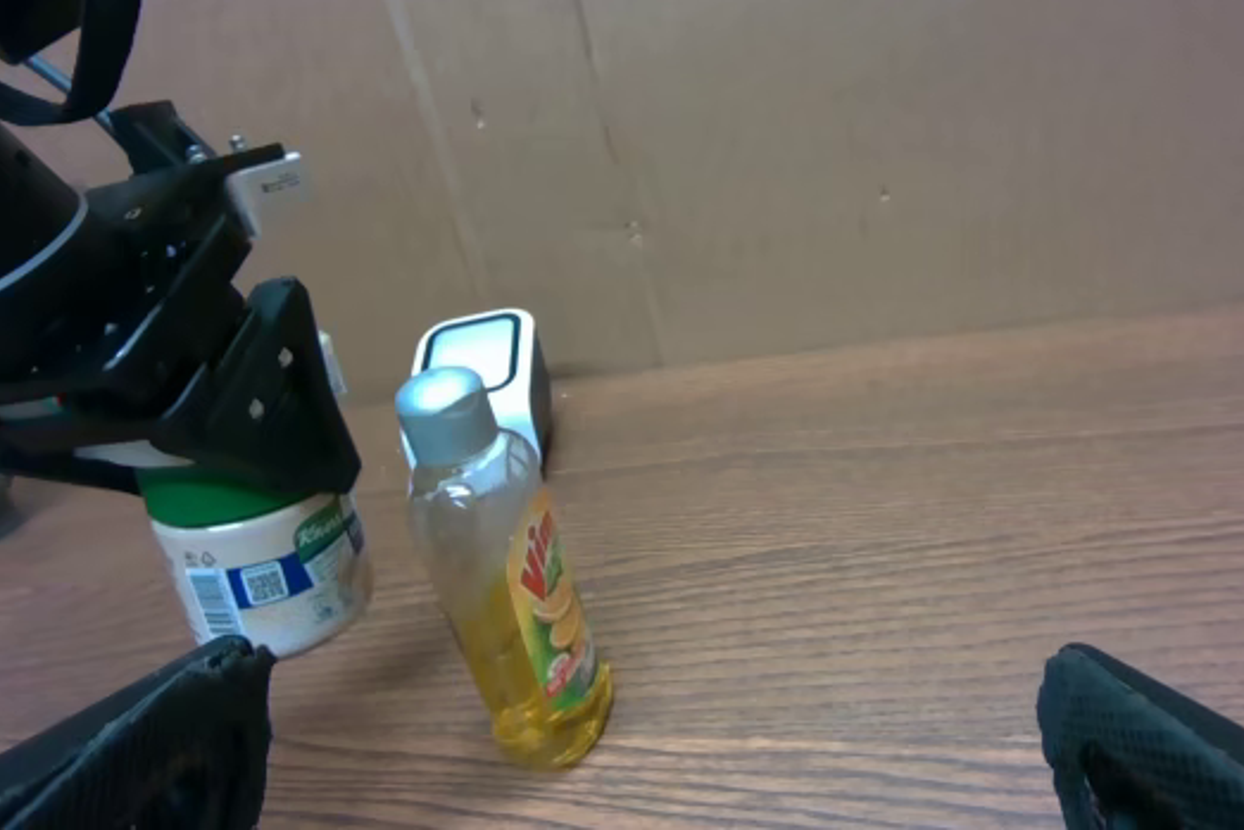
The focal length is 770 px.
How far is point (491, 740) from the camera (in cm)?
33.1
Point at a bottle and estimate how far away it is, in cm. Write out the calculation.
Pixel: (481, 512)
Opposite edges: (437, 588), (560, 546)
Size in the image = √((560 - 437)² + (588 - 546)²) = 130 px
Real size ≈ 4.6 cm
Distance = focal length × real size / size in the image = 770 × 4.6 / 130 = 27.2 cm
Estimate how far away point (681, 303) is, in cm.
63.0
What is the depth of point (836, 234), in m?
0.58
